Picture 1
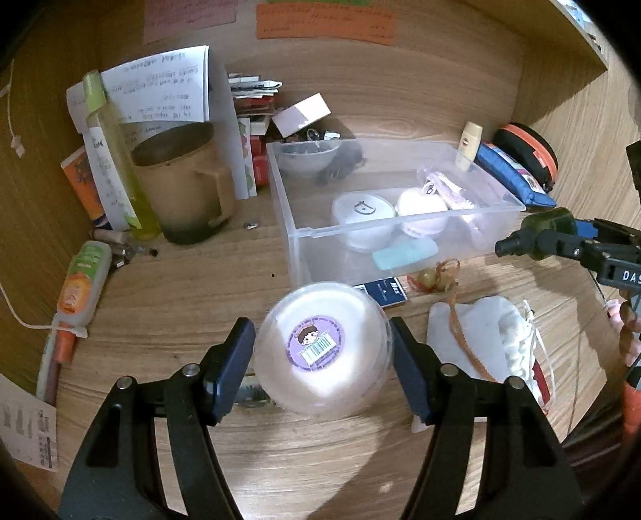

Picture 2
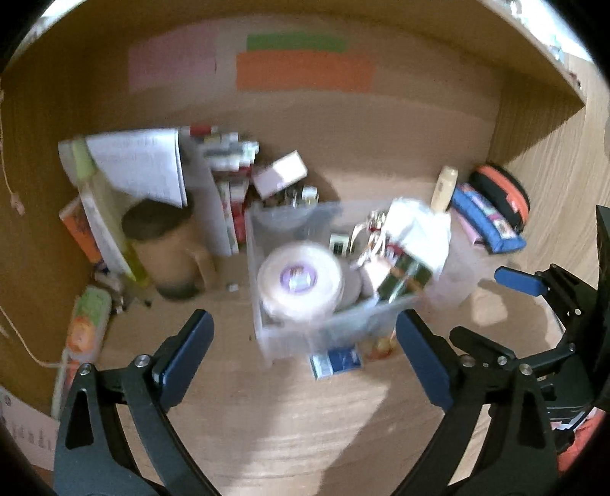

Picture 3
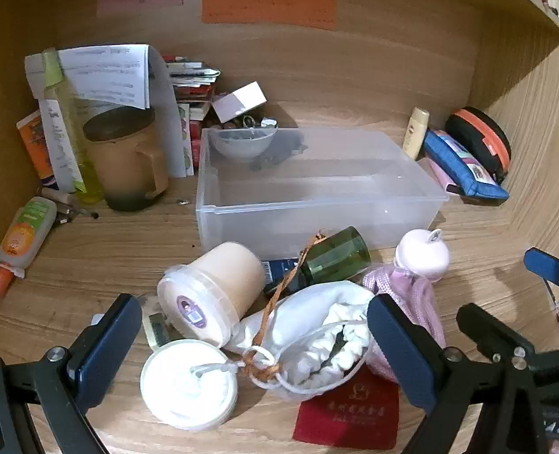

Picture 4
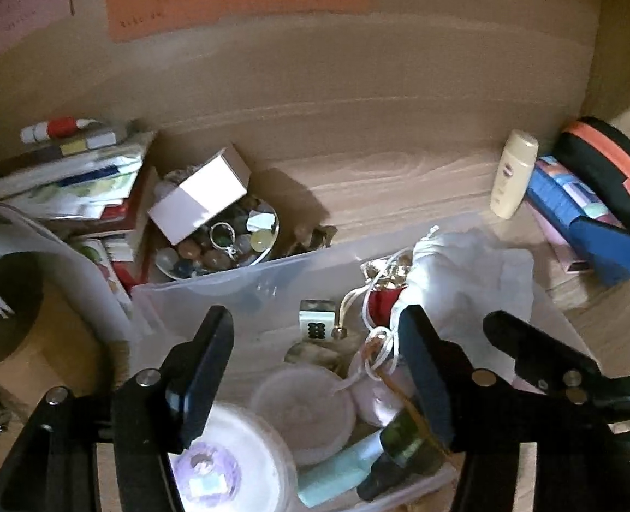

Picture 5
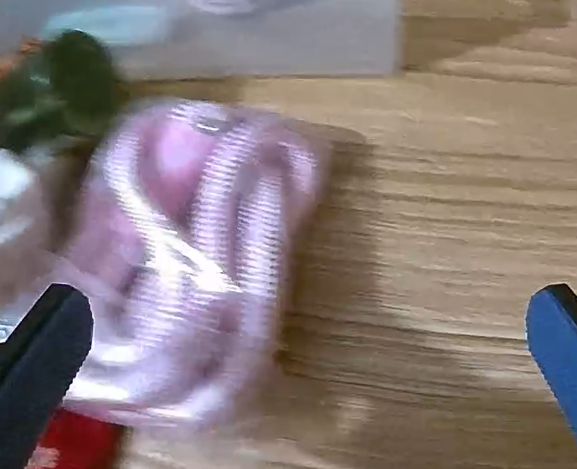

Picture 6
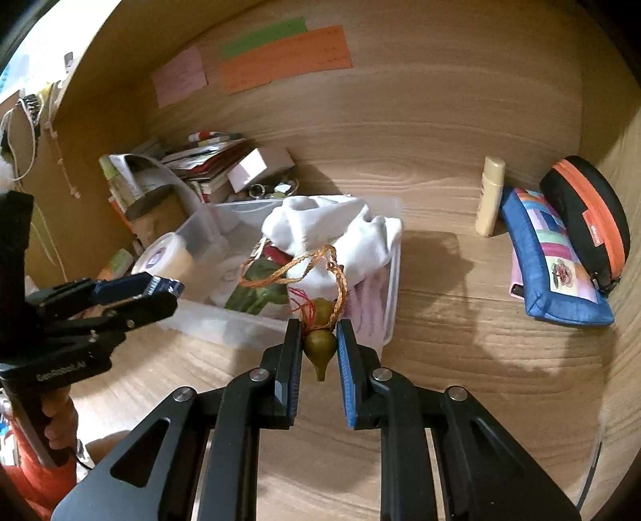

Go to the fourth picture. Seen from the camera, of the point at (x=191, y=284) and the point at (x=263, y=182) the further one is the point at (x=263, y=182).
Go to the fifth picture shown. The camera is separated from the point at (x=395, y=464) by 0.131 m.
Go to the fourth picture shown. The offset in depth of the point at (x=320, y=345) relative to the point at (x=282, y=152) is -0.047 m.
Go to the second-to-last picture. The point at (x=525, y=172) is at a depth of 0.164 m.
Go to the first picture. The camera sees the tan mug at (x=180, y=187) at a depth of 0.189 m.
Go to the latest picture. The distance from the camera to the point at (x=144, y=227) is 0.287 m.
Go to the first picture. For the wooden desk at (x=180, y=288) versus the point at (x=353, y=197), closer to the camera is the wooden desk at (x=180, y=288).
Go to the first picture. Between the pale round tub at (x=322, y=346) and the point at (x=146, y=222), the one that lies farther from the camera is the point at (x=146, y=222).
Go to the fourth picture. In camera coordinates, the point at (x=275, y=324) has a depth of 0.256 m.
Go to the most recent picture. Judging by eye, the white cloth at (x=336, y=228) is 0.182 m from the camera.
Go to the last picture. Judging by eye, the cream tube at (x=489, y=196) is 0.226 m from the camera.
